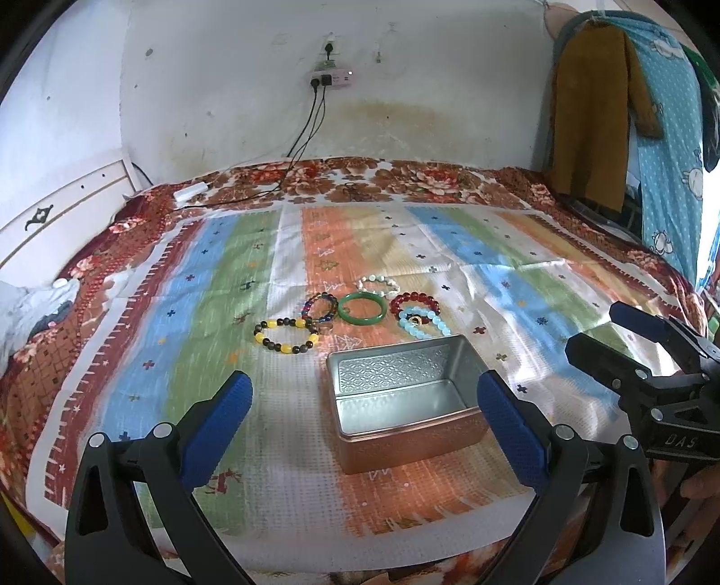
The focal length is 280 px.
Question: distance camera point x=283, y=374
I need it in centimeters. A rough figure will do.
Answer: It's 30 cm away.

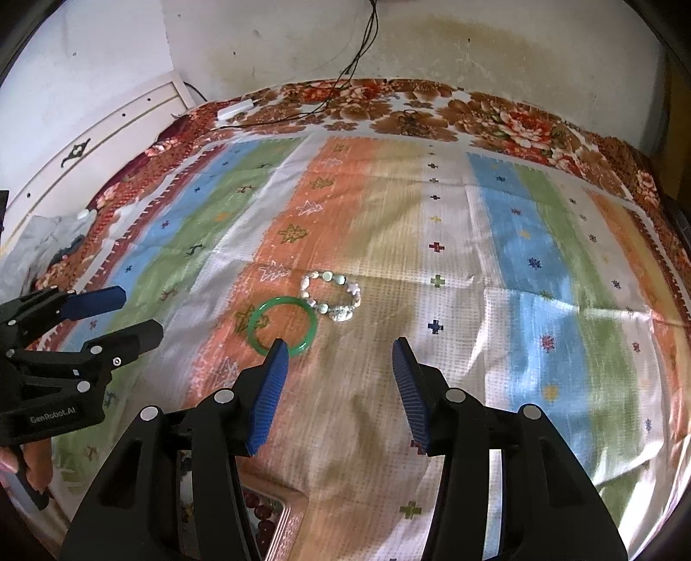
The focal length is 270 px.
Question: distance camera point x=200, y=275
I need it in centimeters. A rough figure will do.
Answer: It's 32 cm away.

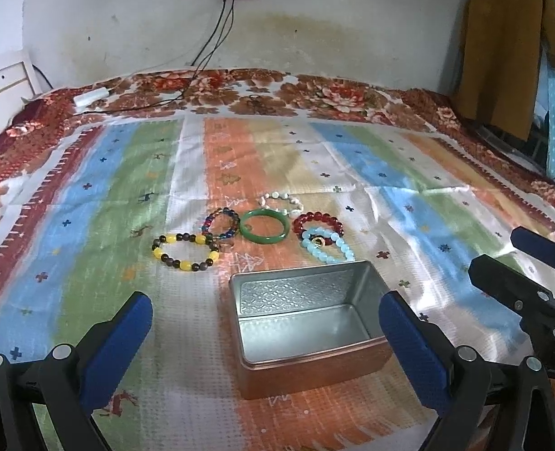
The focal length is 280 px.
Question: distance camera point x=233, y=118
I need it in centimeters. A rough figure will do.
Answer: It's 75 cm away.

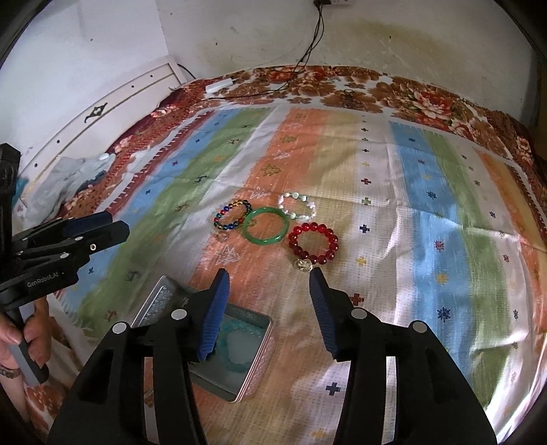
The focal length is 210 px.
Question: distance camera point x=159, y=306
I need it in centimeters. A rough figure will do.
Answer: It's 21 cm away.

